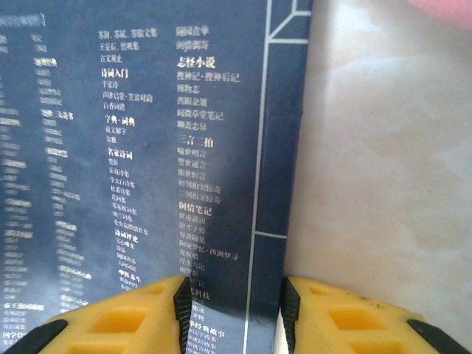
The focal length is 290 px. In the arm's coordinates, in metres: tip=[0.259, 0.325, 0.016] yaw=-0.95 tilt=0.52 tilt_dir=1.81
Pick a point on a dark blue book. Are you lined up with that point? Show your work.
Dark blue book: at (151, 112)
Going straight down, the gripper lands at: (238, 289)
Offset right in the picture ≈ -0.026 m
Offset up in the picture ≈ 0.055 m
Picture right, in the arm's axes = (cos(yaw), sin(yaw)) = (cos(-0.95), sin(-0.95)) = (0.582, -0.813)
Picture up, in the arm's axes = (-sin(yaw), cos(yaw)) = (0.813, 0.582)
Move = offset right × picture right + offset up × picture up = -0.026 × (0.582, -0.813) + 0.055 × (0.813, 0.582) = (0.030, 0.053) m
Goal = tip + move = (0.259, 0.325) + (0.030, 0.053) = (0.289, 0.378) m
Distance to move = √(0.030² + 0.053²) = 0.061 m
Lined up (within 0.02 m)? 0.061 ≥ 0.02, so no
